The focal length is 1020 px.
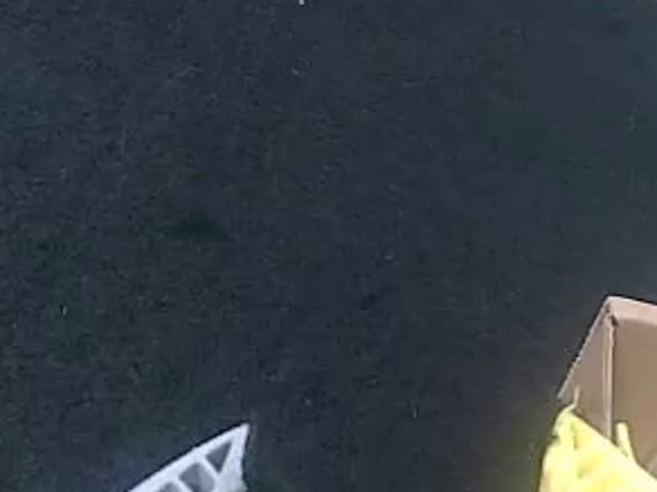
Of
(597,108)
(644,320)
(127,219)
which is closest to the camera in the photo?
(644,320)

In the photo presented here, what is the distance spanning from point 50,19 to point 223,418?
15.3 centimetres

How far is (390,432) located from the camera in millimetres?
241

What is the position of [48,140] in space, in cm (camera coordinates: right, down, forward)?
(-7.6, -2.9, 28.6)

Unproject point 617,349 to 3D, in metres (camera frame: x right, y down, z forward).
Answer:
(0.062, 0.022, 0.216)

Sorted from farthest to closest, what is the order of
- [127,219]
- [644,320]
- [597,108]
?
[597,108]
[127,219]
[644,320]

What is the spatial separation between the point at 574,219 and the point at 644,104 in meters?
0.070

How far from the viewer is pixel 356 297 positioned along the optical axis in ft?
0.879

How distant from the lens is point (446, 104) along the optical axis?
331 millimetres

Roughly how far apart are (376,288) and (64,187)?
0.087m

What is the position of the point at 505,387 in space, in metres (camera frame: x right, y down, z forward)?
(0.045, 0.036, 0.256)

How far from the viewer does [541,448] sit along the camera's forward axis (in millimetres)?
245

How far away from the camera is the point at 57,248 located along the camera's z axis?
26.0 centimetres

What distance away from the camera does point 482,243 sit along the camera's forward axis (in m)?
0.291

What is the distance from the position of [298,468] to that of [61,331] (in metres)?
0.065

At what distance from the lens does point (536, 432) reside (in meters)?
0.248

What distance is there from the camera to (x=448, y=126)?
0.324 m

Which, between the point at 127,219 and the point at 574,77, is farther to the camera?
the point at 574,77

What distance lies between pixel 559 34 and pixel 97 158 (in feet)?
0.583

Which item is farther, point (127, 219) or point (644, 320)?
point (127, 219)

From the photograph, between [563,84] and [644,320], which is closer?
[644,320]

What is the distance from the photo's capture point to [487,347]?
10.44 inches
